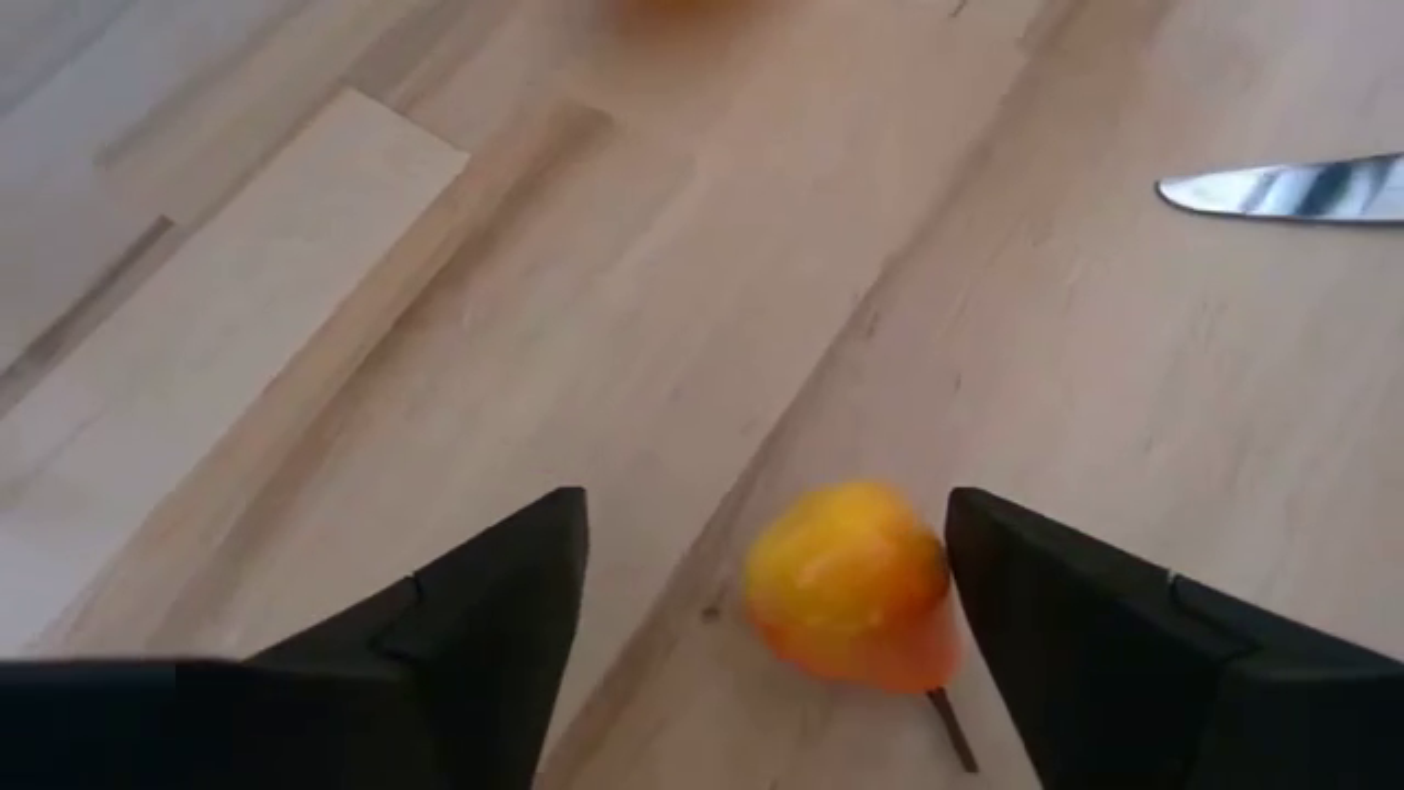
How wide is the small orange-red fruit at [854, 582], so I know how far to open the claw?
1. 3 cm
2. 8 cm
3. 5 cm
4. 13 cm
=> 1
how far away is the small orange-red fruit at [854, 582] from the camera in this shot
1. 7 cm
2. 10 cm
=> 2
